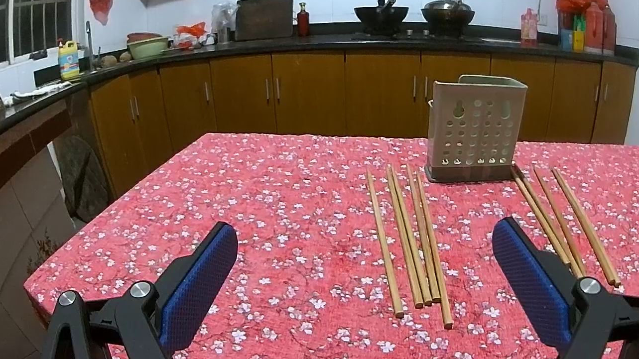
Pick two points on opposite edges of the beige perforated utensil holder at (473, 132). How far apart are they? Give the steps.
Physical span ≈ 15.7 cm
Opposite edges: (474, 181), (479, 74)
Span in pixels = √((479 - 474)² + (181 - 74)²) = 107 px
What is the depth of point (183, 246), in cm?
27.6
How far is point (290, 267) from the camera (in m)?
0.27
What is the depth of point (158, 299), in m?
0.06
